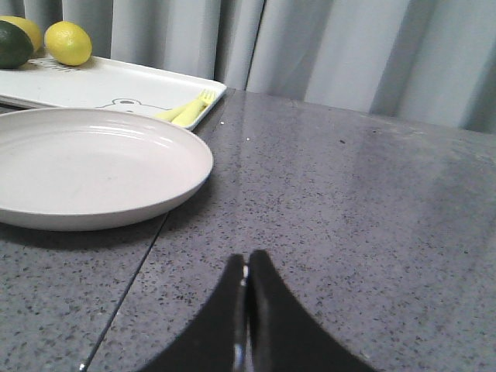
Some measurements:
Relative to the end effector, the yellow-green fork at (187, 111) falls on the left.
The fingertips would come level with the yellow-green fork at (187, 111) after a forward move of 39 cm.
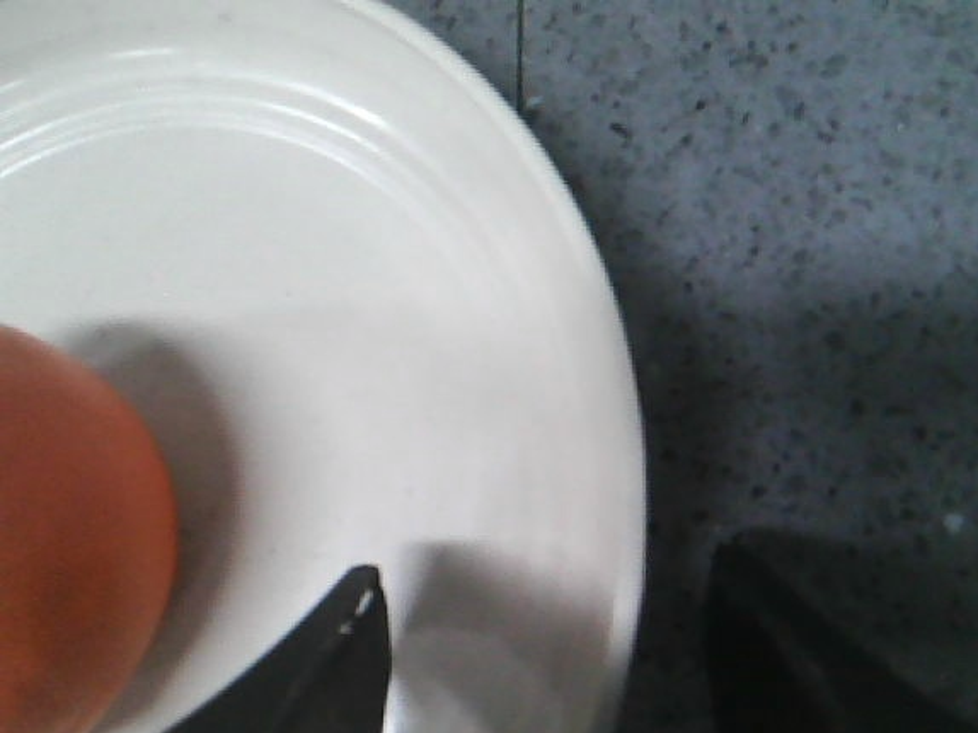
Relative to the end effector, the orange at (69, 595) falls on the left.
